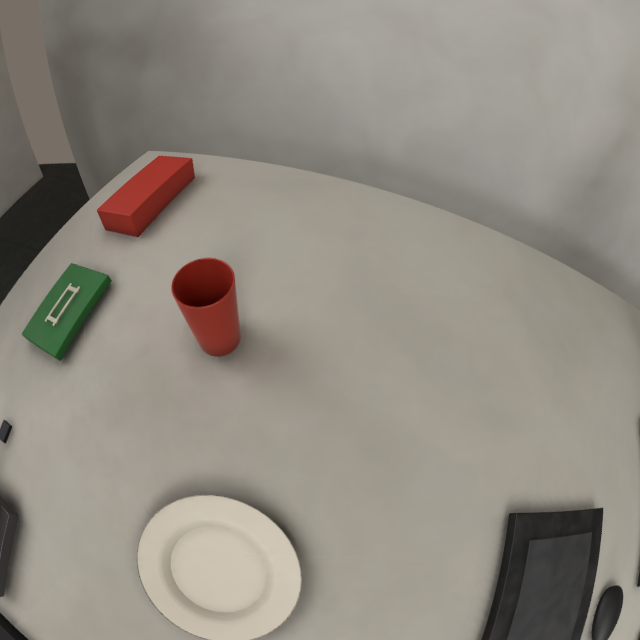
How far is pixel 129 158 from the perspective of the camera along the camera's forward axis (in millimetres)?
1283

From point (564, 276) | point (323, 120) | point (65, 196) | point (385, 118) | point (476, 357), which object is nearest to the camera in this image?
point (476, 357)

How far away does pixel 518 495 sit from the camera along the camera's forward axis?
0.313 metres

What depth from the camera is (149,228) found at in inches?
19.71

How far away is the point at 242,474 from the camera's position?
306 millimetres

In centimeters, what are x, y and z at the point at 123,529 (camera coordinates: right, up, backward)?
(-23.2, -24.7, -24.0)

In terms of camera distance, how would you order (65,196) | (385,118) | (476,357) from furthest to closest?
(65,196), (385,118), (476,357)

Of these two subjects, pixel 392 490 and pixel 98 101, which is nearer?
pixel 392 490

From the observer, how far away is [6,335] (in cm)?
33.2

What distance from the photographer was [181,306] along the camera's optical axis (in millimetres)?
284

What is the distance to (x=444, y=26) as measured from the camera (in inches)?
22.63

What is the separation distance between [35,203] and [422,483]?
3.193 metres

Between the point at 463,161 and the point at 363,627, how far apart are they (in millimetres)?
1332

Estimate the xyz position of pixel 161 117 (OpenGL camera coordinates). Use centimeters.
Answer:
(-75.2, 96.1, -106.3)

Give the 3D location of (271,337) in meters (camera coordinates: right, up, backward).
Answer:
(-0.067, -0.024, -0.409)

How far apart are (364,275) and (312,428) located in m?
0.265

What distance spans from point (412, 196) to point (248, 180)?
0.817m

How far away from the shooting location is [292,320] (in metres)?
0.428

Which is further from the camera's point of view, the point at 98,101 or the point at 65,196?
the point at 65,196

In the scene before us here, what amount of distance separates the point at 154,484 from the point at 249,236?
419mm

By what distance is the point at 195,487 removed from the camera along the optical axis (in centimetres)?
28.8

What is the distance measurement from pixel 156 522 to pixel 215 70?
4.550ft
